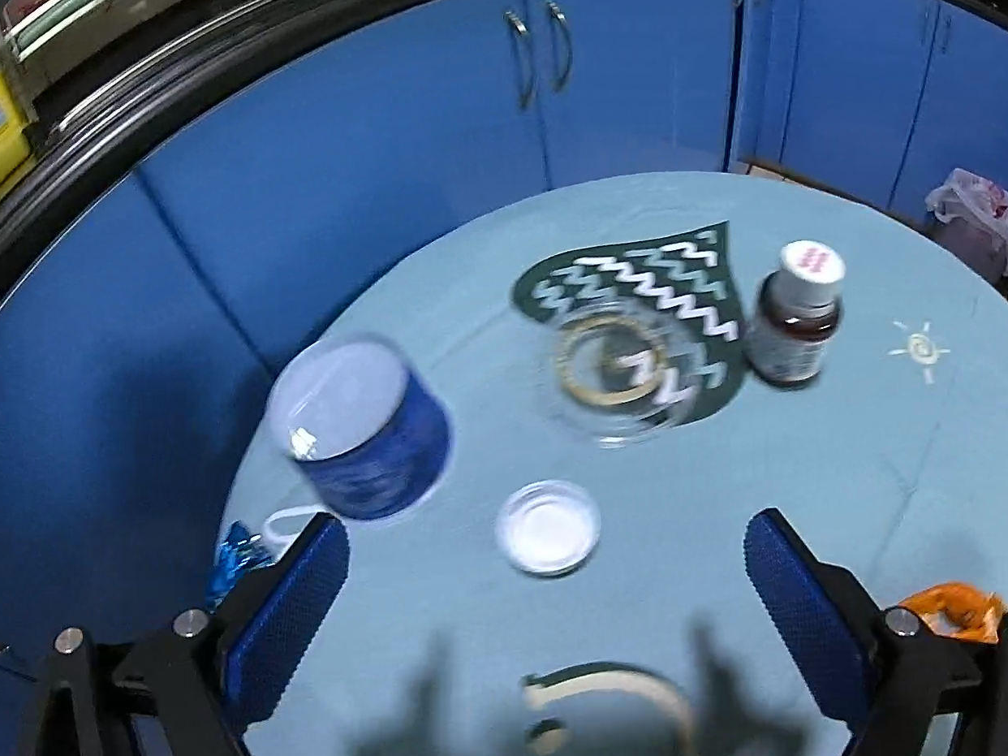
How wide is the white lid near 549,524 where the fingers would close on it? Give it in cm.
4.3 centimetres, roughly.
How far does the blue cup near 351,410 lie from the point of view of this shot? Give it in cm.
19.9 centimetres or so.
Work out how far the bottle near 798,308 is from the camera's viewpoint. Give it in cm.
It's 20.3 centimetres away.
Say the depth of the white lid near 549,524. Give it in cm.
About 20.8 centimetres from the camera.
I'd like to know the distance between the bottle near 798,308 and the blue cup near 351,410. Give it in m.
That's roughly 0.200 metres.
